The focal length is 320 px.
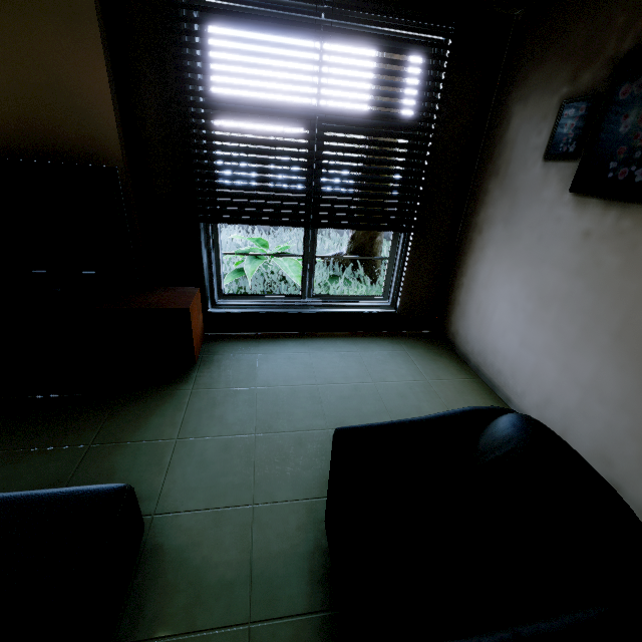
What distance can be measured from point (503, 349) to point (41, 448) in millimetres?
3341

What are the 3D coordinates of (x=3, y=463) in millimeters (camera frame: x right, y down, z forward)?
(-1809, 815, 1829)

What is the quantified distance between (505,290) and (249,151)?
2377mm

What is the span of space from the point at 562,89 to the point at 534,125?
0.25m

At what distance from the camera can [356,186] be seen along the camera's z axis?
2.84 metres

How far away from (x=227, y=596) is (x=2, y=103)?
3.29 m

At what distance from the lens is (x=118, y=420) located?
85.7 inches

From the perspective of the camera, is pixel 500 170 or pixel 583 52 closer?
pixel 583 52

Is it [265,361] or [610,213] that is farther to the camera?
[265,361]

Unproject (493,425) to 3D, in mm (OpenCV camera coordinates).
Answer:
(686, 418, 1280)

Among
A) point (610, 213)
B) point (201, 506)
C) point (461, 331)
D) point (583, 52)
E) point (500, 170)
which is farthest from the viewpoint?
point (461, 331)

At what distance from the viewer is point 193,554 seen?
58.7 inches

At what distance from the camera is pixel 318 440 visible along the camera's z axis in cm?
215

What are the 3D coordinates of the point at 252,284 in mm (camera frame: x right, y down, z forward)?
(-1166, -622, 5449)

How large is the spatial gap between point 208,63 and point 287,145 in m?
0.77

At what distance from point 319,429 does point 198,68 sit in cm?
273

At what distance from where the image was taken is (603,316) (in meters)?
1.89

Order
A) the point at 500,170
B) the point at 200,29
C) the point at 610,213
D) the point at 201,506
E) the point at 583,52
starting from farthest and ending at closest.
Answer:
1. the point at 500,170
2. the point at 200,29
3. the point at 583,52
4. the point at 610,213
5. the point at 201,506

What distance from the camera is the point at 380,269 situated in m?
6.57

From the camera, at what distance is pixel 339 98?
2.52 meters

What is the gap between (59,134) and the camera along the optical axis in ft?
7.57

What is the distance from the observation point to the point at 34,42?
2.08m

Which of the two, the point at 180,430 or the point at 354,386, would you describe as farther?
the point at 354,386
